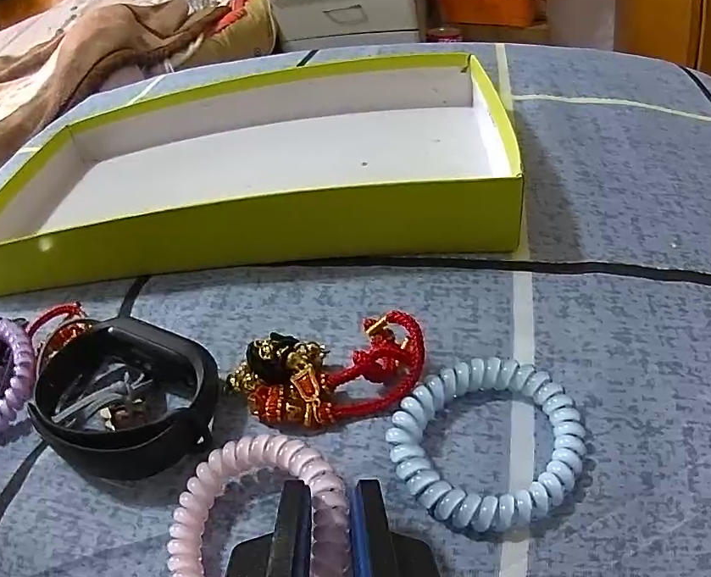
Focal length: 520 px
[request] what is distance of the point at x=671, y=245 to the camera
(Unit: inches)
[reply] 7.3 inches
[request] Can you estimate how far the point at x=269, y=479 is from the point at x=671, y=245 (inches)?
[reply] 7.0 inches
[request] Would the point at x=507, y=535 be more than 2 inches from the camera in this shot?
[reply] yes
